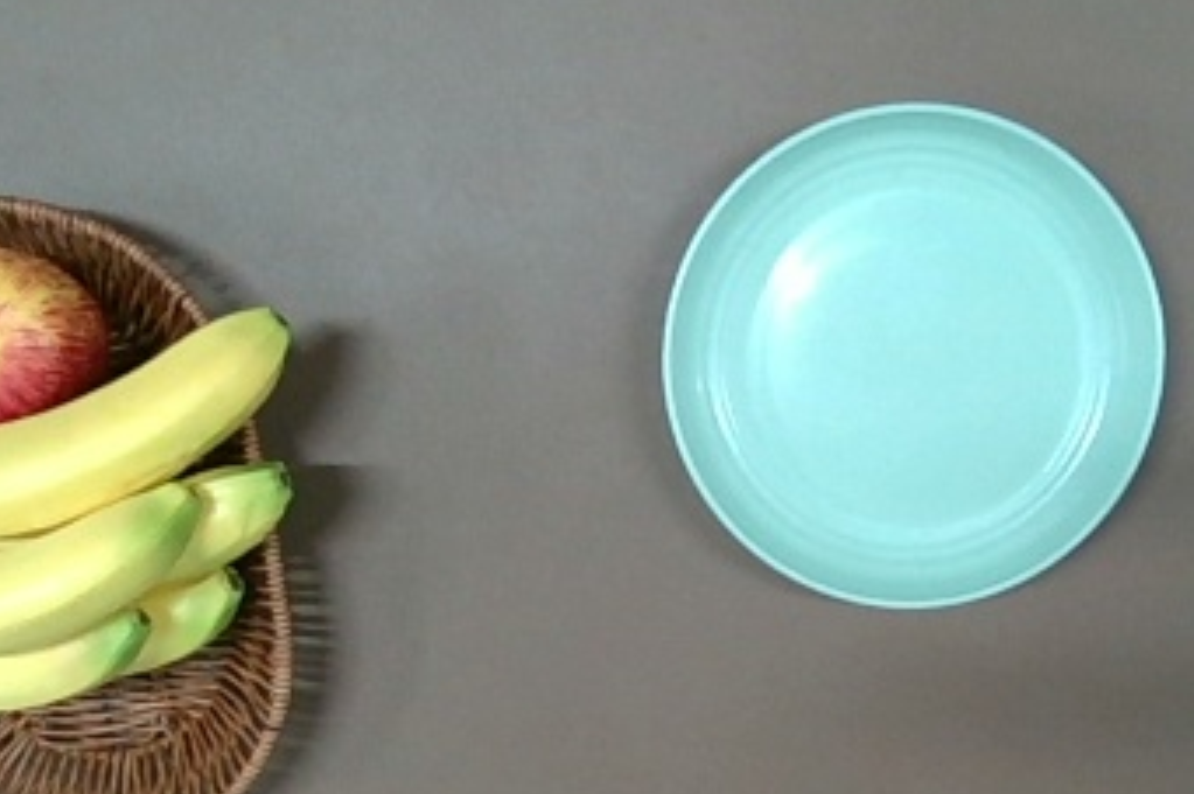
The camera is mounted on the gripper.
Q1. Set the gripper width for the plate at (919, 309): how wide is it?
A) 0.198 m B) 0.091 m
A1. A

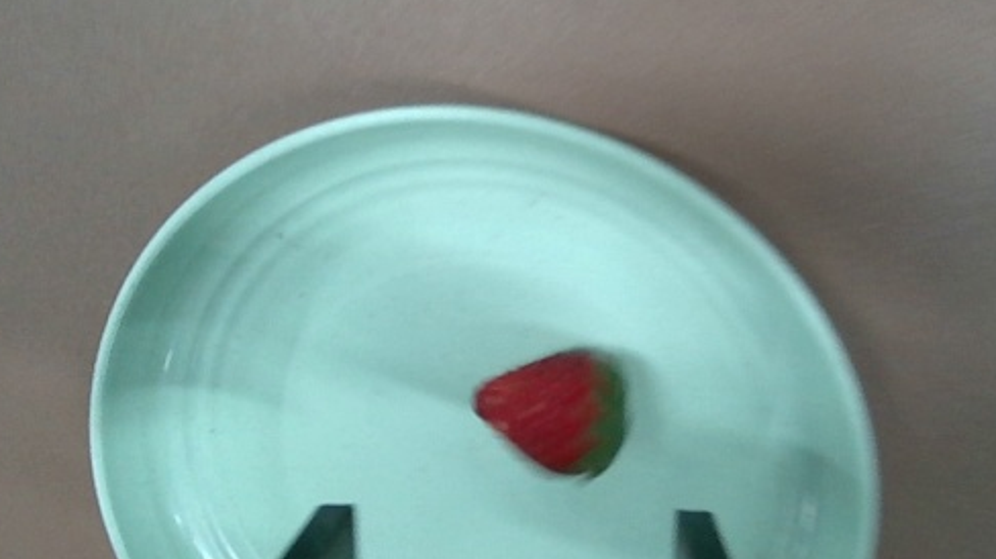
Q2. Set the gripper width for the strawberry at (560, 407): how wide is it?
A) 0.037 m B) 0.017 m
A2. A

